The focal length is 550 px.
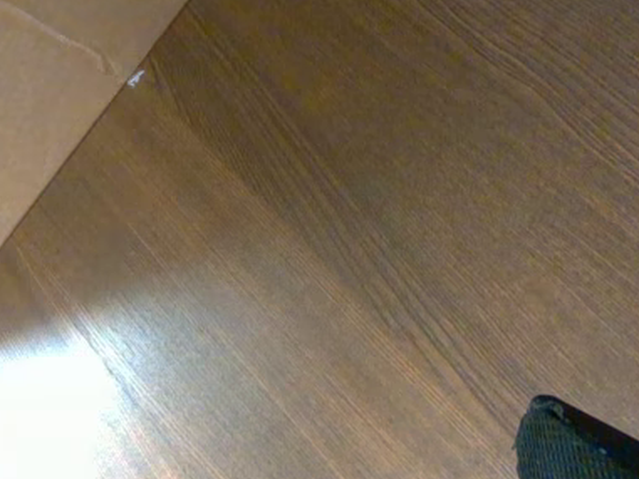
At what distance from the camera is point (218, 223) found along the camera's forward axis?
1.409 feet

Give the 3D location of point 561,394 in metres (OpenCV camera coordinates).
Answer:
(0.149, 0.096, 0.357)

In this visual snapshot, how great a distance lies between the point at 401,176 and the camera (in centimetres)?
39.0

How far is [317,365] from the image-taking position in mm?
402

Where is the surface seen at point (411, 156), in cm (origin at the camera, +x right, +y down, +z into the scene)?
(6.3, -5.8, 38.9)

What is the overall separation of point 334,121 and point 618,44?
0.184 m

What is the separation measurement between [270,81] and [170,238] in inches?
5.95

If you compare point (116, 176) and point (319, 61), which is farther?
point (116, 176)

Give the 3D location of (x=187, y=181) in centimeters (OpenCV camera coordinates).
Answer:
(-11.0, -4.8, 43.9)

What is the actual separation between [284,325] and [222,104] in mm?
183

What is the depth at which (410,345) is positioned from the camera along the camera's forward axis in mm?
384

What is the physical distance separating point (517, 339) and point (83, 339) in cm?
35.1

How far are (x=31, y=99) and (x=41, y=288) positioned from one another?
0.588 feet

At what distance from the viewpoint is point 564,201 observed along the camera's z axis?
0.360 metres

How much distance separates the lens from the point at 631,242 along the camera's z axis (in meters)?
0.349

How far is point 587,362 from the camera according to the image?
353 millimetres

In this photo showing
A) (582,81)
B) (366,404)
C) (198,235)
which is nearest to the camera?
(582,81)

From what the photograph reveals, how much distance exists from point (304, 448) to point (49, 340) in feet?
0.830

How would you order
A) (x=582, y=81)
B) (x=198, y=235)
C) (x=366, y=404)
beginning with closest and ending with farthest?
1. (x=582, y=81)
2. (x=366, y=404)
3. (x=198, y=235)

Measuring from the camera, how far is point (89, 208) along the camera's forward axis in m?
0.466

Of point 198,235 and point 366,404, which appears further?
point 198,235

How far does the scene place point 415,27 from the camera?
15.44 inches

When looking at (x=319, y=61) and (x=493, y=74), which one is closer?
(x=493, y=74)
